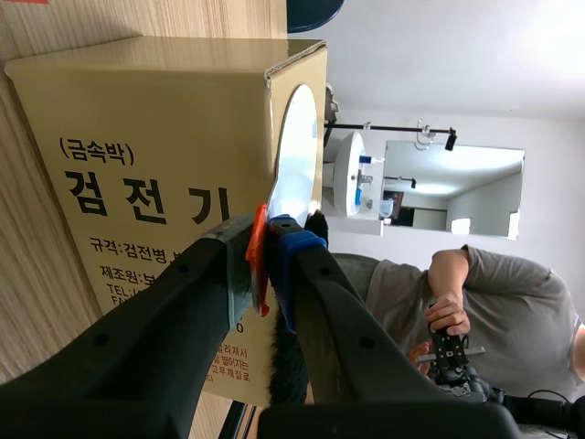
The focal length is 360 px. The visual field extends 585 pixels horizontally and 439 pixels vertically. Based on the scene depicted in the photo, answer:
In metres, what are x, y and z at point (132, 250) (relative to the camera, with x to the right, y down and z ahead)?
(-0.073, 0.014, 0.157)

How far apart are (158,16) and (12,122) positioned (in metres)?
0.117

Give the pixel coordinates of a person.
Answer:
[458, 293]

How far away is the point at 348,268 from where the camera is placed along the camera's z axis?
1.082 m

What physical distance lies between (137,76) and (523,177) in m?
2.586

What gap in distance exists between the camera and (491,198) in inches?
93.60

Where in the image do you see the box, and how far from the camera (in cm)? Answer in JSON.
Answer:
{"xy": [154, 136], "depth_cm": 12.4}

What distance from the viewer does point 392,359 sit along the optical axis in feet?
0.204

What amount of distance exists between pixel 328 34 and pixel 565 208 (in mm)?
1776

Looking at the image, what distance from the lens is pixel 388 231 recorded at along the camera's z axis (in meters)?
2.411

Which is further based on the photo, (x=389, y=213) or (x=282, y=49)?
(x=389, y=213)

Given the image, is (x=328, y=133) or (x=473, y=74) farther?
(x=328, y=133)

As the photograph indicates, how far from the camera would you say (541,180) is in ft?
7.228

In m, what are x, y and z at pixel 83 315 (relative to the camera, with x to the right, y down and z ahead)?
(-0.110, 0.051, 0.182)

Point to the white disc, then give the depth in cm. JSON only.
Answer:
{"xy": [298, 155], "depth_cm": 14.5}

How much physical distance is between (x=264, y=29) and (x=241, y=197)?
1.076ft

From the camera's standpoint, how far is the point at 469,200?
7.989 ft

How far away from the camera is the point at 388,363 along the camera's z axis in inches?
2.41

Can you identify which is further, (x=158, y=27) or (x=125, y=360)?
(x=158, y=27)

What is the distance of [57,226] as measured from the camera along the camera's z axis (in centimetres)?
16.0
